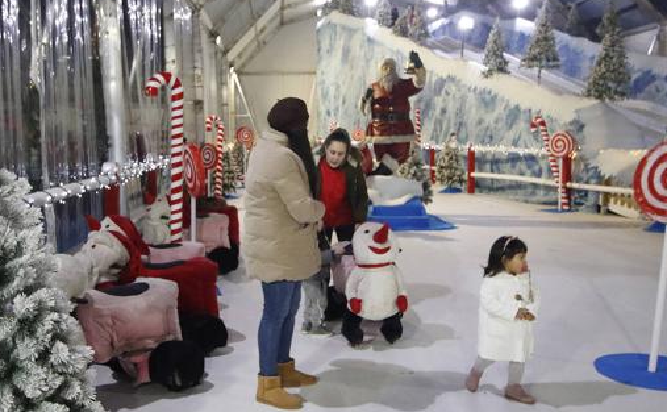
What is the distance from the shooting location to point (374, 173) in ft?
24.7

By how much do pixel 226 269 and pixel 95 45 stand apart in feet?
6.97

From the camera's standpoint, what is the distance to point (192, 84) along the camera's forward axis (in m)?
10.8

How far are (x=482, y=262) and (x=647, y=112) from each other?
21.6 ft

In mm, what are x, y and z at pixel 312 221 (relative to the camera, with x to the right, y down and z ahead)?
(-93, 70, 2754)

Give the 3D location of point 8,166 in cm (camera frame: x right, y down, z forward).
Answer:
(-171, -21, 326)

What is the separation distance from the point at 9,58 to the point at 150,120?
3567 millimetres

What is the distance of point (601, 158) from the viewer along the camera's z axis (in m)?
8.88

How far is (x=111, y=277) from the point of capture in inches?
128

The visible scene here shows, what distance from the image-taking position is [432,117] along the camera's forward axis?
14.0m

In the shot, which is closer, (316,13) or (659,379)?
(659,379)

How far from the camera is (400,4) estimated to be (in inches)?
880

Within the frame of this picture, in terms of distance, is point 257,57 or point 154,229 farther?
point 257,57

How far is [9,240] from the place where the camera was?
1.81m

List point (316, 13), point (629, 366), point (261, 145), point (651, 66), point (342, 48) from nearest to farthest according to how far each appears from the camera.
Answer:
1. point (261, 145)
2. point (629, 366)
3. point (651, 66)
4. point (342, 48)
5. point (316, 13)

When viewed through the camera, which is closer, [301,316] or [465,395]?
[465,395]

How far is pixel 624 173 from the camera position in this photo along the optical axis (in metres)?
8.40

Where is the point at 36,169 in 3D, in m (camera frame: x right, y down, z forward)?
(-1.75, -0.22, 3.65)

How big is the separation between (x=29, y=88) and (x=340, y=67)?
47.7 feet

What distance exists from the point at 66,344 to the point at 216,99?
13.6 metres

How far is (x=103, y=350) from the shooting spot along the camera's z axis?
2766mm

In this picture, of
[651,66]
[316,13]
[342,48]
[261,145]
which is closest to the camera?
[261,145]

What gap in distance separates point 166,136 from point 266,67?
15.2 meters
